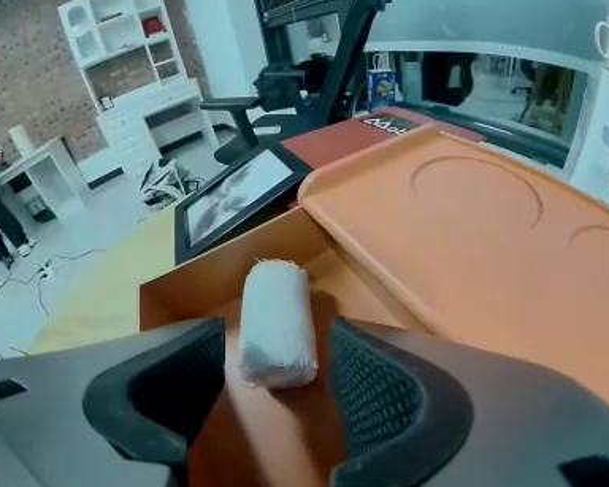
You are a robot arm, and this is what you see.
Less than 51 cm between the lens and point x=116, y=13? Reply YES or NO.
NO.
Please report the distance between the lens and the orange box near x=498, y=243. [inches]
It's about 4.1 in away.
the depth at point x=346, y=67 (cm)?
Point x=346, y=67 sits about 63.2 cm away.
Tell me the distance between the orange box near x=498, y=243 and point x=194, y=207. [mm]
Just about 284 mm.
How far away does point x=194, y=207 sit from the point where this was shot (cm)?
That's 26.7 cm.
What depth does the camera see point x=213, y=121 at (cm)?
Its depth is about 257.8 cm.
